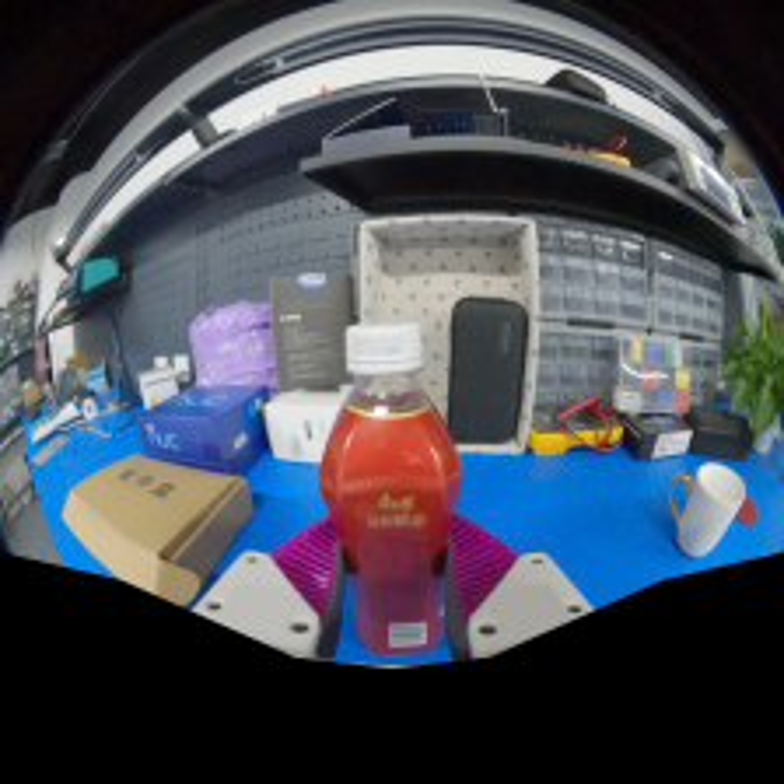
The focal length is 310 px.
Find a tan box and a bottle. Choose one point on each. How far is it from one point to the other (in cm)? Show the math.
Tan box: pixel (159, 526), depth ≈ 19.6 cm
Bottle: pixel (390, 477), depth ≈ 9.5 cm
Difference across the image ≈ 23.9 cm
Depth difference = 19.6 - 9.5 = 10.1 cm
Distance = sqrt(difference across the image^2 + depth difference^2) = sqrt(23.9^2 + 10.1^2) = 25.9 cm
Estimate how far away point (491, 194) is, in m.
0.492
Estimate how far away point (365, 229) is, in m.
0.397
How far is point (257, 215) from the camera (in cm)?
67.7
